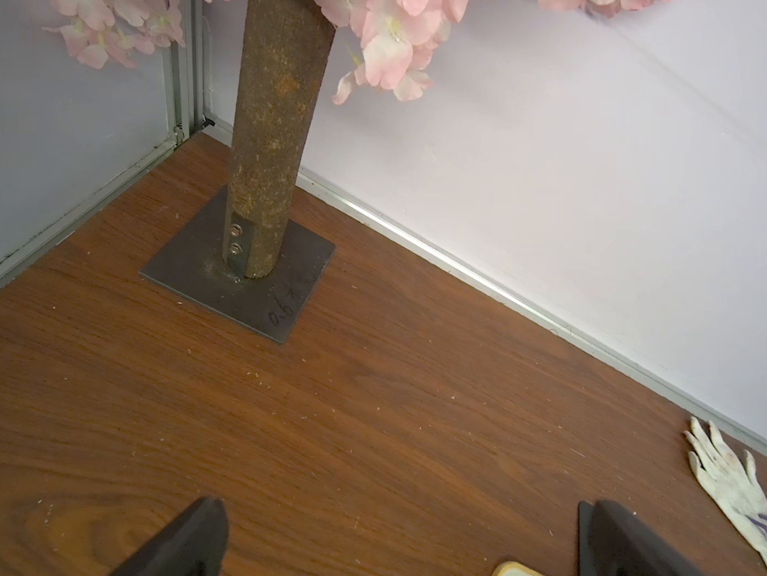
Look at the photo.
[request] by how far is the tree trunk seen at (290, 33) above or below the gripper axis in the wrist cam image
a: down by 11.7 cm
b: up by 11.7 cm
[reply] b: up by 11.7 cm
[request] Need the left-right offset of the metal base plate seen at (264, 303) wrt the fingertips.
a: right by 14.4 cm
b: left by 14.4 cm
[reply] b: left by 14.4 cm
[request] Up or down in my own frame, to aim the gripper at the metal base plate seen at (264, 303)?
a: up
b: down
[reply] b: down
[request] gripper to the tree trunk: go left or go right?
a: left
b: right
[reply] a: left
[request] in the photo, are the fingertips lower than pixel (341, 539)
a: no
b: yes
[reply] a: no
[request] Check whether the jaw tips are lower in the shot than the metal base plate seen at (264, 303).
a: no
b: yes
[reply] b: yes
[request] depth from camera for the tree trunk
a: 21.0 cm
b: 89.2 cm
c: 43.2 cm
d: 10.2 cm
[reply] a: 21.0 cm
